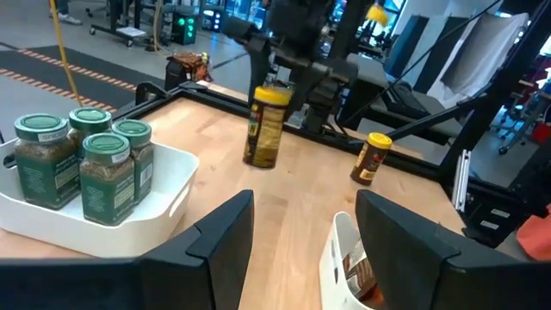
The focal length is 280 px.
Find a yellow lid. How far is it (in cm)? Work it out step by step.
Pixel: (380, 140)
Endpoints: (367, 136), (391, 144)
Size in pixels = sqrt((391 - 367)^2 + (144 - 136)^2) = 25 px
Real size ≈ 4.8 cm
Depth = focal length * real size / size in pixels = 280 * 4.8 / 25 = 53.8 cm
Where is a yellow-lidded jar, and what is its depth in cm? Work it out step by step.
Pixel: (272, 98)
Endpoints: (255, 166), (274, 87)
Size in pixels = sqrt((274 - 255)^2 + (166 - 87)^2) = 81 px
Real size ≈ 11.0 cm
Depth = focal length * real size / size in pixels = 280 * 11.0 / 81 = 38.0 cm
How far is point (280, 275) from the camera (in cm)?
35.0
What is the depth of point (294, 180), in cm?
54.7
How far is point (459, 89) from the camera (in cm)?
382.2
